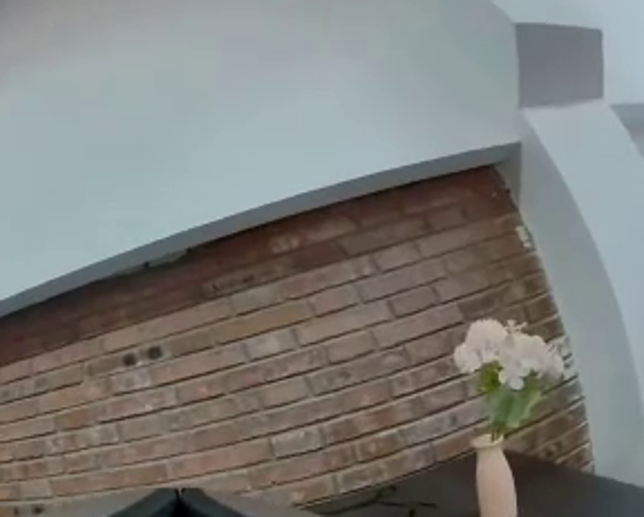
Distance of point <86, 182> from the lens? Use mm. No need to be exact. Answer in JSON.
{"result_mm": 719}

What distance separates point <182, 475> from the camera? Use mm. No need to be exact. Answer in JSON.
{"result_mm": 640}

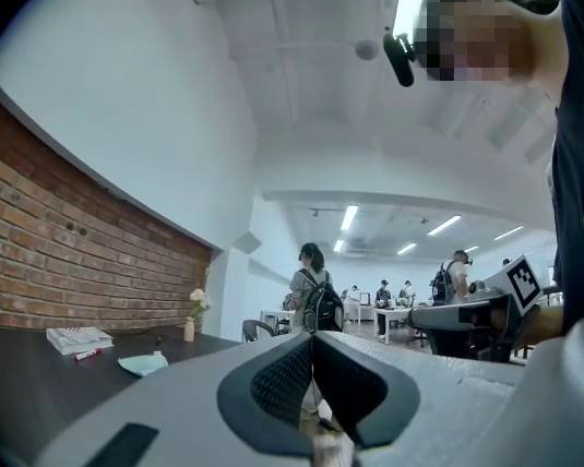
Distance of point <393, 303> from the lens? Use mm. No need to be exact. Answer in JSON.
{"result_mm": 3933}

What distance separates point <271, 214> from the camera? Use mm. No need to be exact. Answer in JSON.
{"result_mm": 2842}

